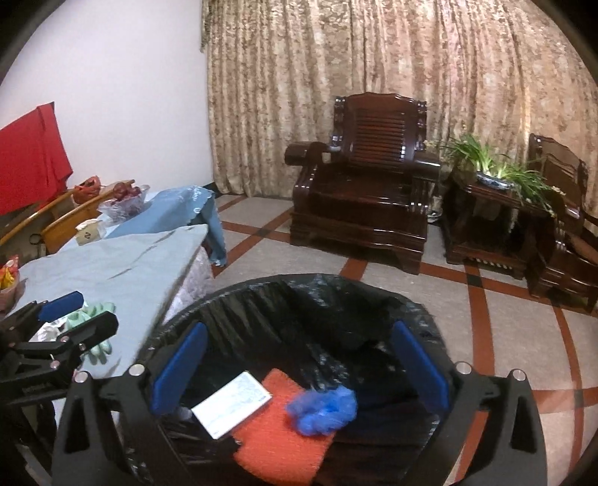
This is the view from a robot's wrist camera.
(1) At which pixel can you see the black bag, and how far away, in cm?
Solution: column 299, row 288, 31.7 centimetres
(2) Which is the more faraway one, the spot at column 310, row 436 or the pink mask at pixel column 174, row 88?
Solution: Not found
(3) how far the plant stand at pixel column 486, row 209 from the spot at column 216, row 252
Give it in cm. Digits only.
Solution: 196.8
